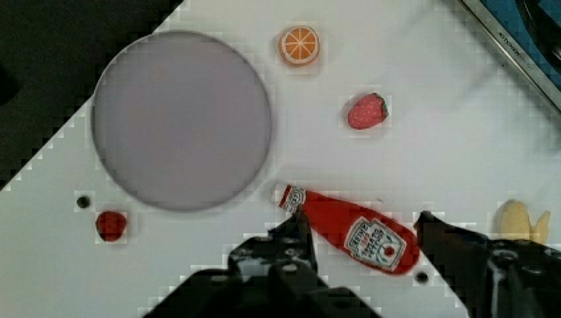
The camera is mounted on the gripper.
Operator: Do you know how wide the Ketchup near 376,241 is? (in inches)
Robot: 2.4 inches
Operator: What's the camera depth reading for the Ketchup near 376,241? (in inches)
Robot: 21.3 inches
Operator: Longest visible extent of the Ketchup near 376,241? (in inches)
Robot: 8.3 inches
